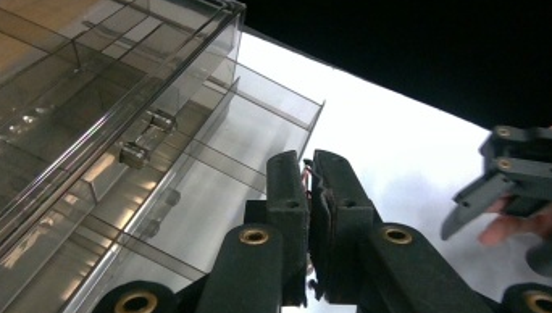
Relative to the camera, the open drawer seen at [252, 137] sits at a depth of 30.4 cm.
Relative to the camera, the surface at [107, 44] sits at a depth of 23.0 cm.
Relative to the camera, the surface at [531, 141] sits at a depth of 19.2 cm.
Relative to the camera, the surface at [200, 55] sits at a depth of 20.3 cm.
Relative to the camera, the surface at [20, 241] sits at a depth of 11.7 cm.
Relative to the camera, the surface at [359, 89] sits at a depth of 38.4 cm.
